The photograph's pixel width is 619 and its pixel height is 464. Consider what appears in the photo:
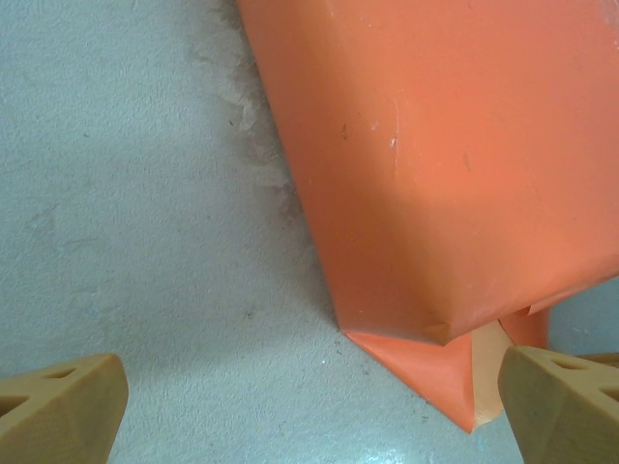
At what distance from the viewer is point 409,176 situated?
10.5cm

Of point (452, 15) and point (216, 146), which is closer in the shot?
point (452, 15)

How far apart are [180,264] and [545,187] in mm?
132

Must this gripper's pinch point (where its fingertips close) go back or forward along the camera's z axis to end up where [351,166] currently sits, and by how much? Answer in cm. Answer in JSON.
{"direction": "forward", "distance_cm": 2.1}

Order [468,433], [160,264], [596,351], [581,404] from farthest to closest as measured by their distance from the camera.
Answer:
1. [596,351]
2. [468,433]
3. [160,264]
4. [581,404]

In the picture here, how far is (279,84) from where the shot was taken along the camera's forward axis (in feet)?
0.475

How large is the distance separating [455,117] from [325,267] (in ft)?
0.246

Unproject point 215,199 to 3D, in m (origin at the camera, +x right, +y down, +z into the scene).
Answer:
(-0.037, -0.012, 0.156)

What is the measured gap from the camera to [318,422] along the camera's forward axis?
15.4 centimetres

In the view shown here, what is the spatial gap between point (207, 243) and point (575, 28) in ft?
0.549

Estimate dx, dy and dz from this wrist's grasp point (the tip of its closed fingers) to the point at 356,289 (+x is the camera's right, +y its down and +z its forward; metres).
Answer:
(0.017, -0.013, 0.041)

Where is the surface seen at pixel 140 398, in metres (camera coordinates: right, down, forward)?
(-0.058, 0.060, 0.132)

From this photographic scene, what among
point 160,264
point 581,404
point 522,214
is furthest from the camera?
point 160,264

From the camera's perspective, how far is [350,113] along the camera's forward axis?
0.109 metres

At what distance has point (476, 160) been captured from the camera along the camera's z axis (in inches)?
4.45

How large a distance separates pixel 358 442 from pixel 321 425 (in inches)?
0.75

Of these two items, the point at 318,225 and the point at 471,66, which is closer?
the point at 471,66

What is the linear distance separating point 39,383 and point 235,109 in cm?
12.6

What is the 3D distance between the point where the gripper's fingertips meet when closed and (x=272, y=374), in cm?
6.4

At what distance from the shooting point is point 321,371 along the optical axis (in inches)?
6.25

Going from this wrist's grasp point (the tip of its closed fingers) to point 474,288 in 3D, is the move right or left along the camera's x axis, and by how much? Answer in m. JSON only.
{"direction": "right", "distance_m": 0.046}

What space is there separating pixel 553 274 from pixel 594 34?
105 mm

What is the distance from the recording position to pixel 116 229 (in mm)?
139

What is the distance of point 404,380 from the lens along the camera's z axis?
170mm

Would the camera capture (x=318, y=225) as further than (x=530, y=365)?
Yes

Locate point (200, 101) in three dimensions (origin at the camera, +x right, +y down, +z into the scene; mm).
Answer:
(-45, -55, 161)

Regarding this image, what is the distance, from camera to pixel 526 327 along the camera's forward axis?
203 mm
